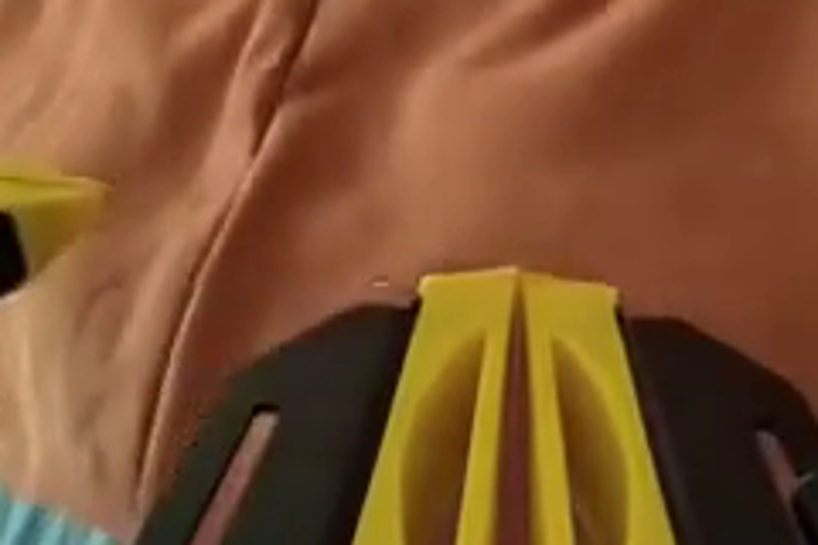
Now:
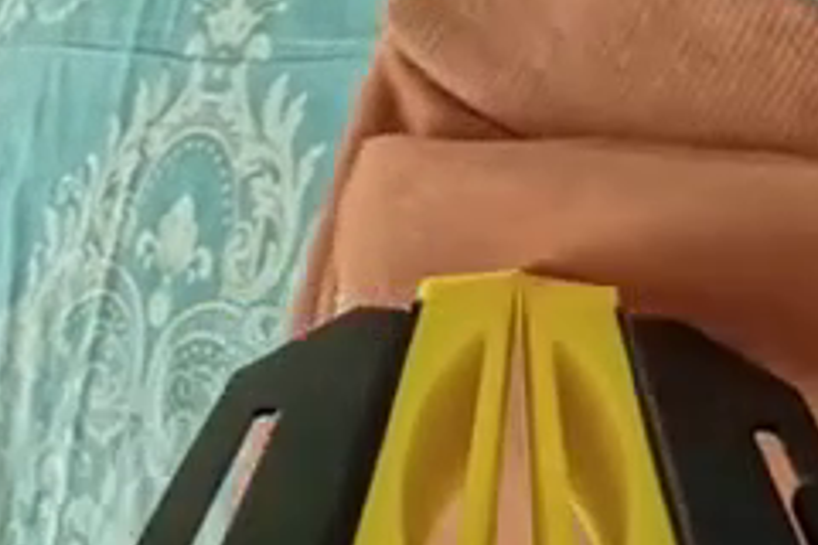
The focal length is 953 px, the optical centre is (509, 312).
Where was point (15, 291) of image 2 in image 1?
out of view
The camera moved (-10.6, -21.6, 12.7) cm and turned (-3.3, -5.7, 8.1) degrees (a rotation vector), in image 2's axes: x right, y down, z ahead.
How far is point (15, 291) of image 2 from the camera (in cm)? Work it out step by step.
Same point in image 1: out of view, so can't triangulate
Estimated depth ≈ 61.4 cm
